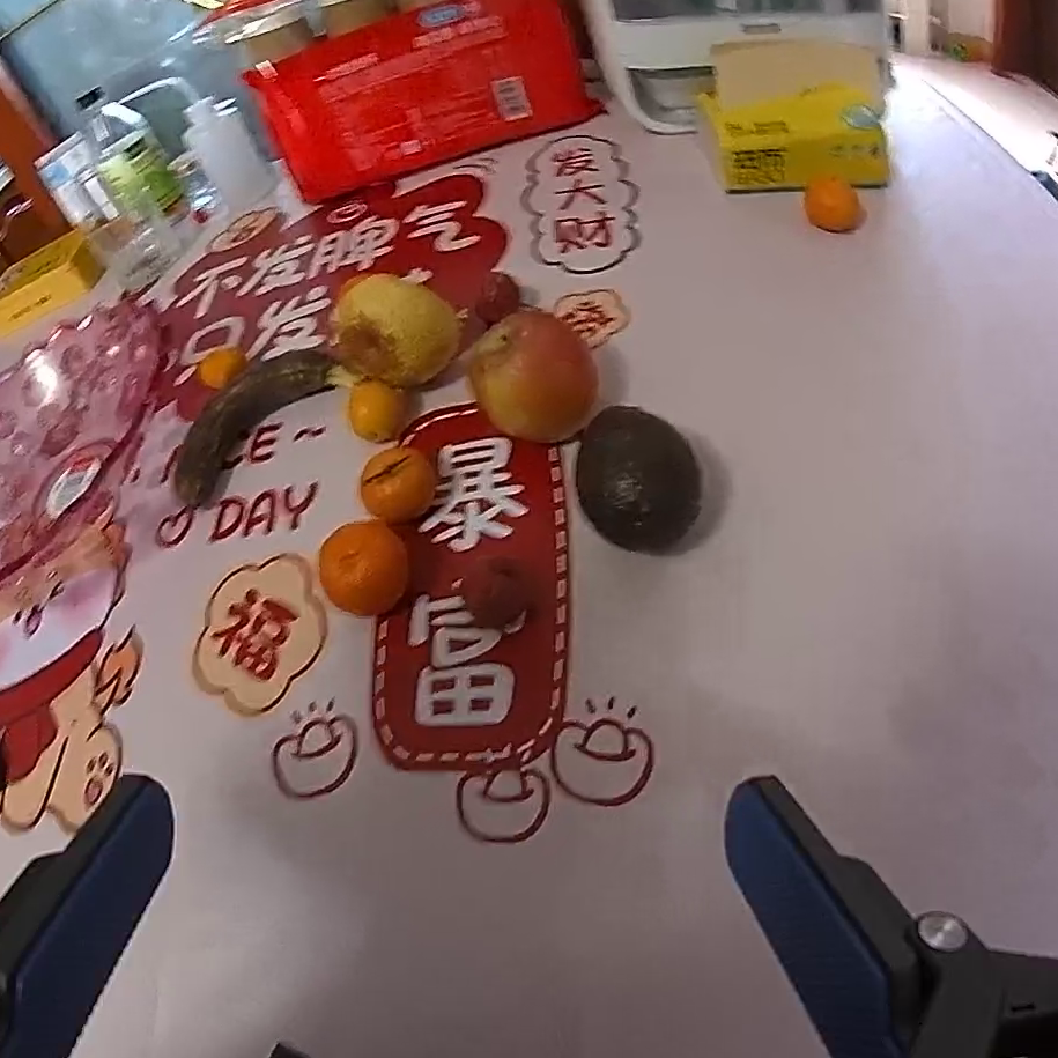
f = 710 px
Prompt: Is it true or false that the overripe banana lies on the side of the small dark-red fruit at (500, 592) opposite the right?
Response: True.

Prompt: Suppose a light puff of air blows the red packet at (424, 98) slightly toward the camera's left. Do the red packet at (424, 98) and the overripe banana end up closer together or further apart?
Response: Closer together.

Prompt: In 'the red packet at (424, 98) is ___ the camera than the avocado', which phrase, closer to or farther from, would make the sentence right?
Response: Farther from.

Prompt: Which way should a wrist camera swing, right or left, to re-center its view from the red packet at (424, 98) to the avocado?
Response: Right.

Prompt: With the gripper at the image centre, which of its sides is less likely to bump the yellow tissue box at (794, 133), left or right?
Response: Left.

